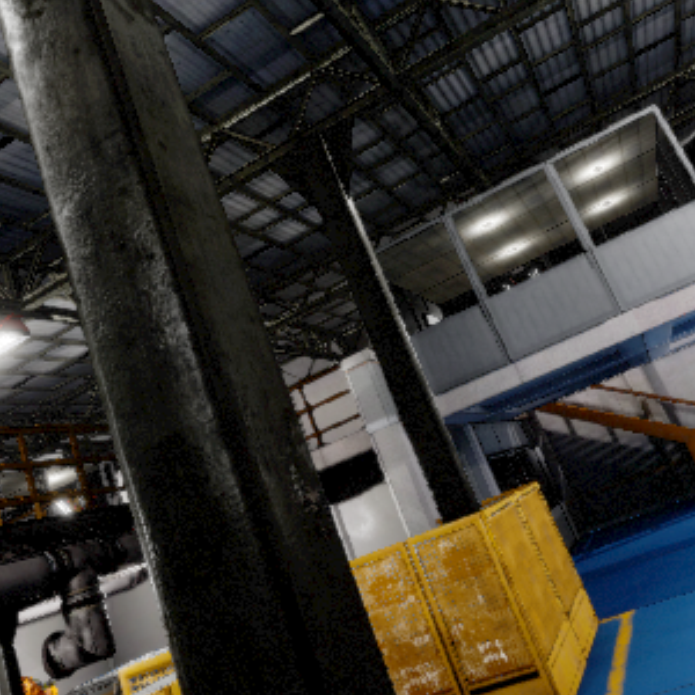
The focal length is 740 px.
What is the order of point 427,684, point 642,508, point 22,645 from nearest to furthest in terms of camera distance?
point 427,684, point 22,645, point 642,508

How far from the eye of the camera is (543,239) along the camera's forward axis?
57.2 ft

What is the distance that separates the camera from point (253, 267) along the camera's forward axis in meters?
17.9

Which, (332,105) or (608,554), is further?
(608,554)

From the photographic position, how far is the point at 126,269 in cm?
228

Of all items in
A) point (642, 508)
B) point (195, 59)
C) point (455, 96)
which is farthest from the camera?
point (642, 508)

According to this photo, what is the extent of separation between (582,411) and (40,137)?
20.6 meters

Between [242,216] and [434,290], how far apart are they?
5.42 metres

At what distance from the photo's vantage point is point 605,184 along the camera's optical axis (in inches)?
598

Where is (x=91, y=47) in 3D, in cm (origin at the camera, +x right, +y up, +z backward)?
(-87, 102, -241)

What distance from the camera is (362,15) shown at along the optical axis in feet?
33.3

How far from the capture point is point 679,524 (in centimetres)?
1815

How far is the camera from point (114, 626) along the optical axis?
20062 millimetres

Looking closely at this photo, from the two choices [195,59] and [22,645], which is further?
[22,645]

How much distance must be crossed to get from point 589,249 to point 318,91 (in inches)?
208

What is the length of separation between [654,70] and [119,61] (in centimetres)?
1615

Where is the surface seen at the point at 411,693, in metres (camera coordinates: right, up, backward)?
(0.72, -3.95, -8.96)

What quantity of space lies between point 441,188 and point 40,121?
15710mm

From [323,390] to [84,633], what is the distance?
18.0 metres

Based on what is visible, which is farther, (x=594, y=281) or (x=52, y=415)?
(x=52, y=415)

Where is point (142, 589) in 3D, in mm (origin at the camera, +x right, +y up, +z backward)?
(-5364, -6186, -19814)

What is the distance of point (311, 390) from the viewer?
27472 millimetres

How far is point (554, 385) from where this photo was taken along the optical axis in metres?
16.0
